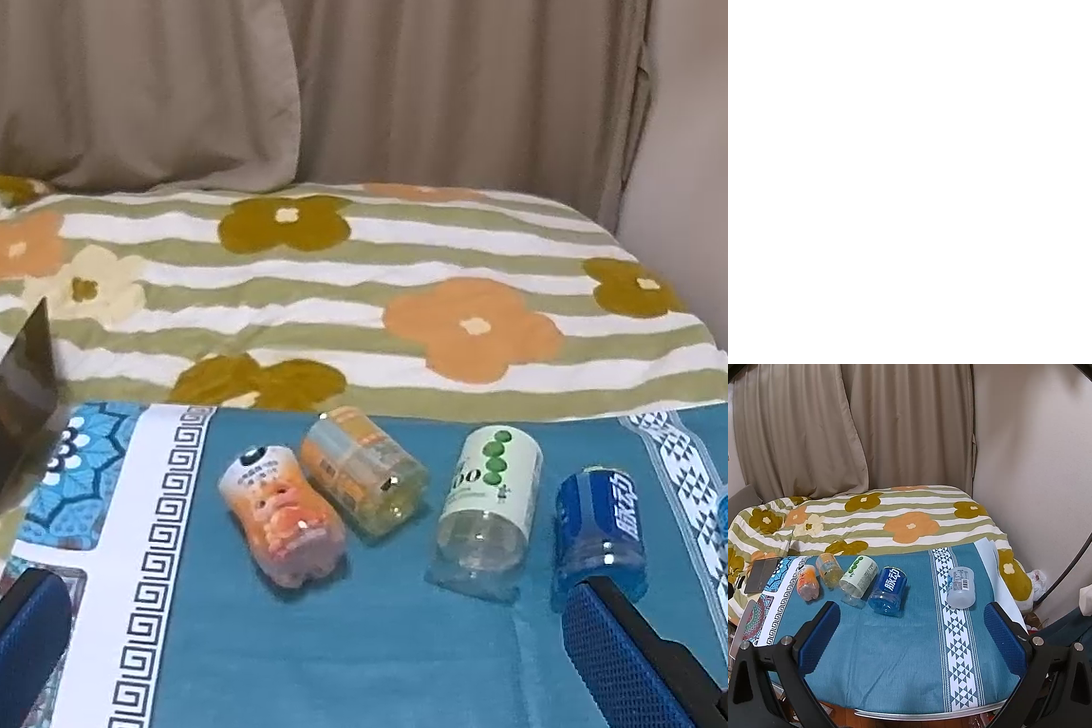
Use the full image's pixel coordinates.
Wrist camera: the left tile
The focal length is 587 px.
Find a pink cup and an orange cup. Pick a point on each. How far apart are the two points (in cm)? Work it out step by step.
Pink cup: at (281, 524), depth ≈ 34.7 cm
Orange cup: at (365, 472), depth ≈ 38.4 cm
Offset in the image plane ≈ 6.0 cm
Depth offset = 38.4 - 34.7 = 3.7 cm
Total distance = √(offset in the image plane² + depth offset²) = √(6.0² + 3.7²) = 7.0 cm
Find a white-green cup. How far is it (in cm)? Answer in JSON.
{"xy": [487, 507], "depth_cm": 35.0}
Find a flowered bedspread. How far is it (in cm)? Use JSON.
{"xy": [324, 283], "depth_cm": 99.6}
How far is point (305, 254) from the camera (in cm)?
105.7
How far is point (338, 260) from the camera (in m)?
1.043
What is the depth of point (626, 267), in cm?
108.4
